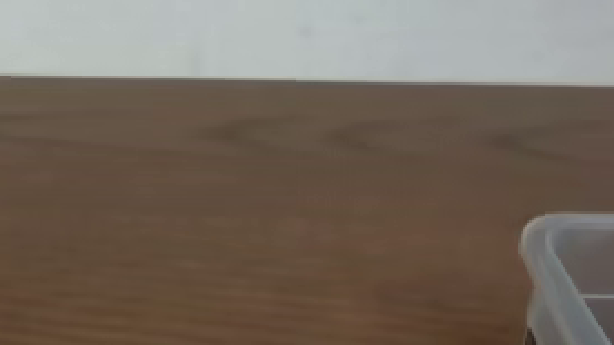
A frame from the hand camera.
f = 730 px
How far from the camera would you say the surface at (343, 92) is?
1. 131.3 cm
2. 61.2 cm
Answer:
2. 61.2 cm
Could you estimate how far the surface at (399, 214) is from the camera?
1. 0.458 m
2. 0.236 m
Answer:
1. 0.458 m
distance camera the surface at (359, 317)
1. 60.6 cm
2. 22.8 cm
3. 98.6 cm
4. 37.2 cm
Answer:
4. 37.2 cm
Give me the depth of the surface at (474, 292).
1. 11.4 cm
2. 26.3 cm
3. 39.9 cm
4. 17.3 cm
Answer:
3. 39.9 cm
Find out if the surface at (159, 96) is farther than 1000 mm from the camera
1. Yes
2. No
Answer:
2. No
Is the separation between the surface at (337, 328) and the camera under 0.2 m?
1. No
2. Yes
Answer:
1. No
